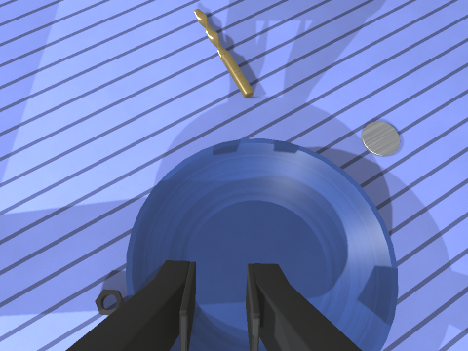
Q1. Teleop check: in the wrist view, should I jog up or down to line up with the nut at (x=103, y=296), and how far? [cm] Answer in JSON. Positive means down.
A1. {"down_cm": 3.6}

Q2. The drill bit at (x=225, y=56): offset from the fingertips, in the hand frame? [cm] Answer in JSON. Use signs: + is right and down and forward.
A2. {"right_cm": 0.1, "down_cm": -9.4, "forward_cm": 14.3}

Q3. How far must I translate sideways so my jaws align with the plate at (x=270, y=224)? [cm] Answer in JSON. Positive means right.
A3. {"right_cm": 2.8}

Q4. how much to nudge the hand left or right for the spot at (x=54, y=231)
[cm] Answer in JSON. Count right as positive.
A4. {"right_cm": -9.7}

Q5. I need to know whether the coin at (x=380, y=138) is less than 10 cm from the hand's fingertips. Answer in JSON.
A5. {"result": false}

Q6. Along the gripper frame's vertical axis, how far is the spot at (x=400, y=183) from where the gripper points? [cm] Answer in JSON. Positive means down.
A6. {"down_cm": -1.4}

